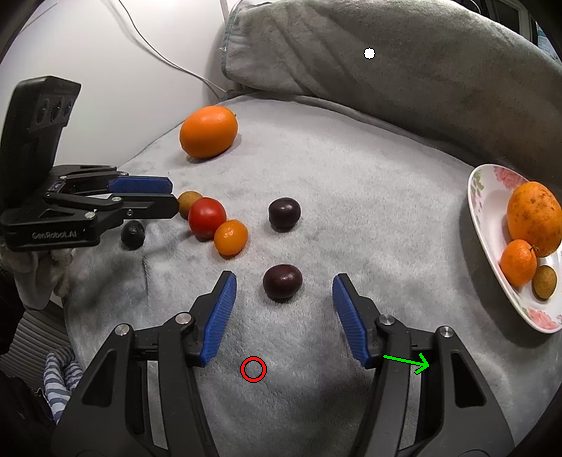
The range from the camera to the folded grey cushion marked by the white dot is 187 millimeters.
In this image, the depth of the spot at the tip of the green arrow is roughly 55 millimeters.
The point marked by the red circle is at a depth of 100 millimeters.
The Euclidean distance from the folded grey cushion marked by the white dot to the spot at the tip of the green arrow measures 296 millimeters.
